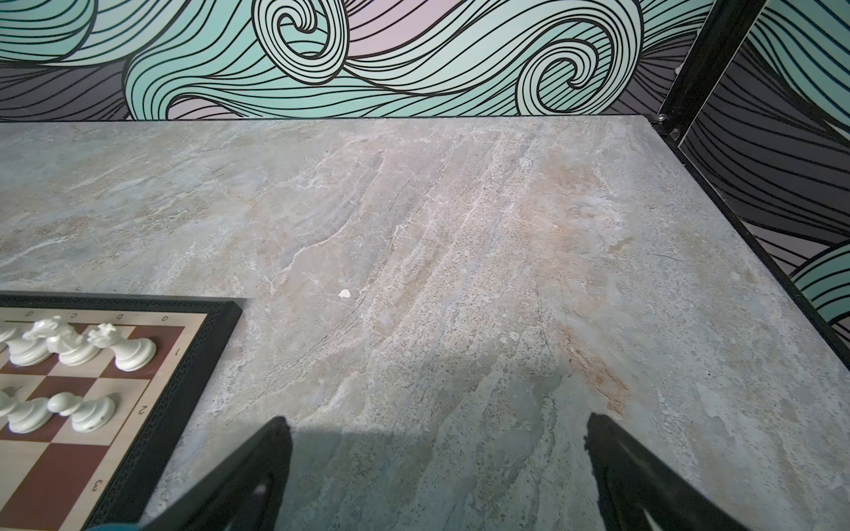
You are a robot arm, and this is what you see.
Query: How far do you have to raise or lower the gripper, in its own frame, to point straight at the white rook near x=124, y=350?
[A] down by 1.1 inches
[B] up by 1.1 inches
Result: [A]
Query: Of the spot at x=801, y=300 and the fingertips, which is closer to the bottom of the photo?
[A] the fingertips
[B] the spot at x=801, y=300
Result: [A]
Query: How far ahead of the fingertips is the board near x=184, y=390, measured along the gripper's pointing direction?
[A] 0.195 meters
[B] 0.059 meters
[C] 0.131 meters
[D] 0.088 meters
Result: [B]
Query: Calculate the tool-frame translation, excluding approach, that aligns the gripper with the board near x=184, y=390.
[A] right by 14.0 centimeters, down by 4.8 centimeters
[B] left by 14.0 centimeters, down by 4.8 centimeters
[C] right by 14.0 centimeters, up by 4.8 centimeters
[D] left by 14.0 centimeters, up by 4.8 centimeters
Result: [B]
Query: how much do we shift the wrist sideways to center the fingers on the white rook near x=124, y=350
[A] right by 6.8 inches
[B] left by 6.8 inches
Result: [B]
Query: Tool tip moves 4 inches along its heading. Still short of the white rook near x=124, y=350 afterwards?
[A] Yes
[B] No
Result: [B]
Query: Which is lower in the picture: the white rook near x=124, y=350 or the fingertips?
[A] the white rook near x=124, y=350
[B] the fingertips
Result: [B]
